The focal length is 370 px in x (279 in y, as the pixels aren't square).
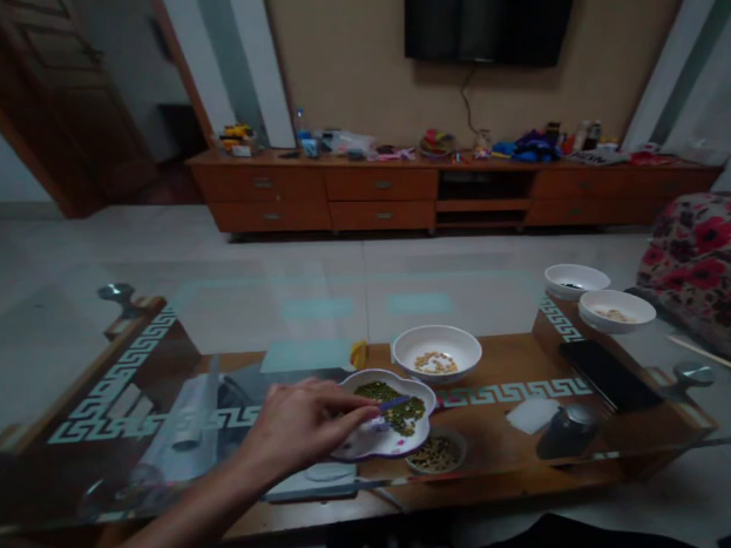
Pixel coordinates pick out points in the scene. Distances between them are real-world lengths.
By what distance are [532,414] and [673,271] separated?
89.3 cm

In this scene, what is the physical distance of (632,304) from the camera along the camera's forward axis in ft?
1.76

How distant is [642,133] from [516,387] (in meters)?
2.51

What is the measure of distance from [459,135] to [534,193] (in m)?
0.56

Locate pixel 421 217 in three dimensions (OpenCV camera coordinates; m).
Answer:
(0.311, -0.395, 1.968)

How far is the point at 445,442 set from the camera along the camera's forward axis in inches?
25.95

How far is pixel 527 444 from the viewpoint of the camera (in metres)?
0.63

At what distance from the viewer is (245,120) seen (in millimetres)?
1976

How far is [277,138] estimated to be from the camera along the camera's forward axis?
2059 mm

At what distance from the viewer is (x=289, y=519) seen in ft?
2.00

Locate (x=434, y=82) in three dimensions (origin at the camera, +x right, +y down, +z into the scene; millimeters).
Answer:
(364, -1255, 1951)

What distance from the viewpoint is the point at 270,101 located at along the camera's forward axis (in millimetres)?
1952

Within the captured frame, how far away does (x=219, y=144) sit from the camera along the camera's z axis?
190.2 cm

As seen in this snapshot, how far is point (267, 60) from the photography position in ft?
6.13

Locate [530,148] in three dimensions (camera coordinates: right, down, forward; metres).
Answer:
(0.816, -0.821, 1.779)
